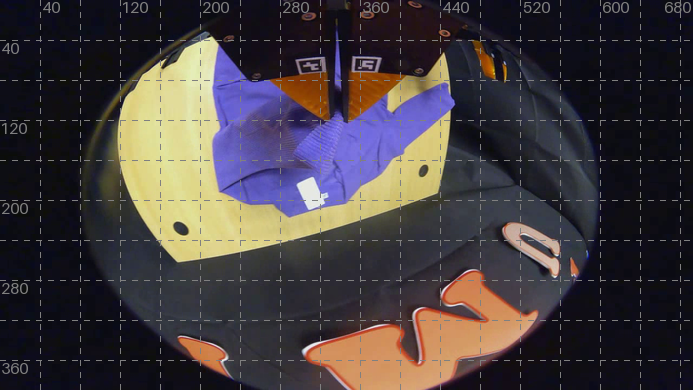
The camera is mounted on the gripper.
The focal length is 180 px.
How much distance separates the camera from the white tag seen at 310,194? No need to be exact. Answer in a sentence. The distance from the camera to the white tag seen at 310,194 is 18 in.
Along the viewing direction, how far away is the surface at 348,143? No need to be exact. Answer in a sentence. The surface at 348,143 lies at roughly 16 in from the camera.
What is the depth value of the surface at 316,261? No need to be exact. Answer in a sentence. From the lens, the surface at 316,261 is about 15 in away.
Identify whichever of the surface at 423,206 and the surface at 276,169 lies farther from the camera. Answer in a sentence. Between the surface at 276,169 and the surface at 423,206, the one that lies farther from the camera is the surface at 423,206.
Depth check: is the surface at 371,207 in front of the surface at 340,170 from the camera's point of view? No.
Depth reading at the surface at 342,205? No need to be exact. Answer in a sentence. The camera is separated from the surface at 342,205 by 21 in.
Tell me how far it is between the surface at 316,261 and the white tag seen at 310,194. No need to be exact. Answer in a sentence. Going straight from the surface at 316,261 to the white tag seen at 310,194 covers 8 in.
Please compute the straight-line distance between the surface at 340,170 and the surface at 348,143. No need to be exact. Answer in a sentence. The 3D distance between the surface at 340,170 and the surface at 348,143 comes to 3 in.
